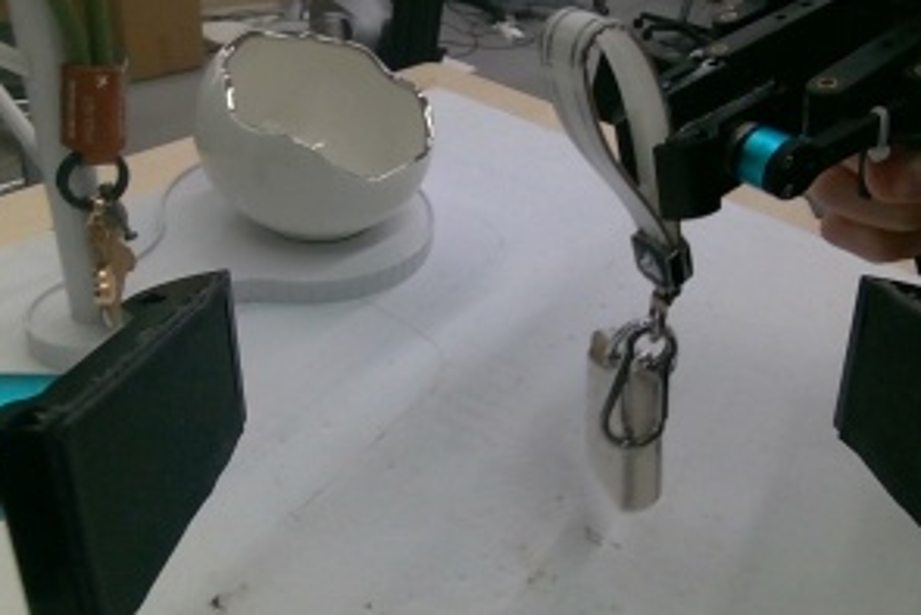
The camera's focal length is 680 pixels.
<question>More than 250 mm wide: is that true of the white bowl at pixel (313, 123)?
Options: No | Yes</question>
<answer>No</answer>
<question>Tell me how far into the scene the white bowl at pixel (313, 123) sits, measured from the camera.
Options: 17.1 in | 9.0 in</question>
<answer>17.1 in</answer>
